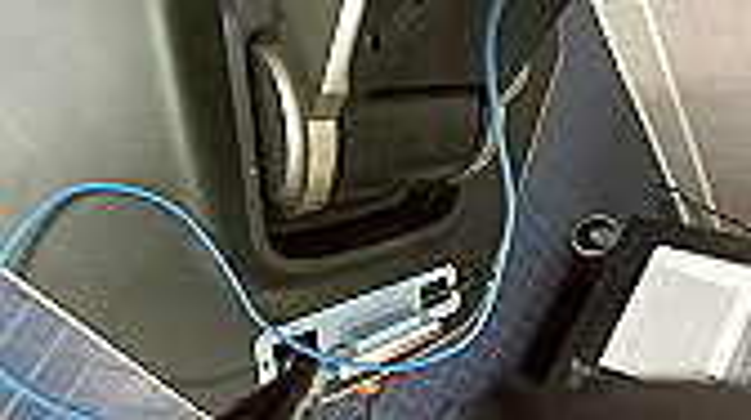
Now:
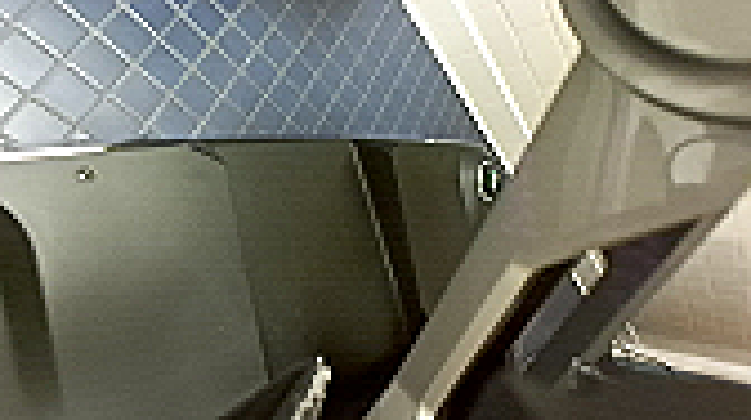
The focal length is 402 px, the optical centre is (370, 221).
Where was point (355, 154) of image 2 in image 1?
out of view
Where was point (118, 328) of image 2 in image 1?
out of view
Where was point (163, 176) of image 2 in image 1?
out of view
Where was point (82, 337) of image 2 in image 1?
out of view
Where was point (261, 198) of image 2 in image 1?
out of view
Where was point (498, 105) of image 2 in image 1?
out of view
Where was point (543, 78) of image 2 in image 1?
out of view
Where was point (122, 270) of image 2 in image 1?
out of view
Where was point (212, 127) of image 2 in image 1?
out of view
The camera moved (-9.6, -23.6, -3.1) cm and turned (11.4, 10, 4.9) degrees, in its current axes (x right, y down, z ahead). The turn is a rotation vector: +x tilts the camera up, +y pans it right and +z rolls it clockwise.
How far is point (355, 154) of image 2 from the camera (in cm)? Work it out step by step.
Same point in image 1: out of view, so can't triangulate
Depth ≈ 45.9 cm
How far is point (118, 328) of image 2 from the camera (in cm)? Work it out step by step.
Same point in image 1: out of view, so can't triangulate
Depth ≈ 24.3 cm
